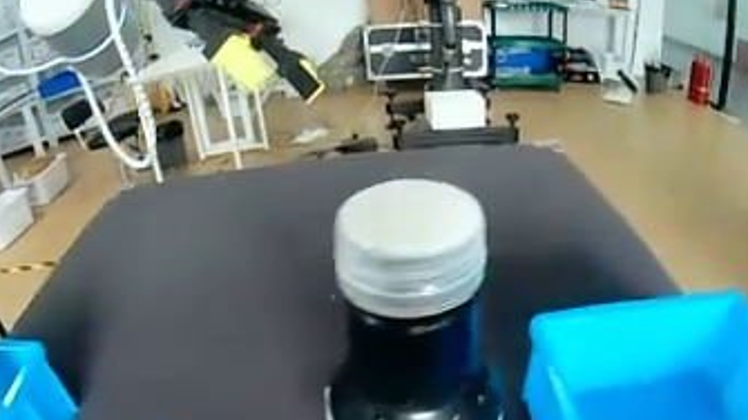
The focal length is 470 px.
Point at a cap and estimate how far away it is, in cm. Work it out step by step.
Position in the image: (409, 237)
Endpoints: (336, 249), (485, 249)
Apparent size = 485 − 336 = 149 px
Real size ≈ 3.9 cm
Depth = focal length × real size / apparent size = 470 × 3.9 / 149 = 12.3 cm
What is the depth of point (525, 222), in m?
0.491
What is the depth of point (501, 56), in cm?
366.2
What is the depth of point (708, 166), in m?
2.378
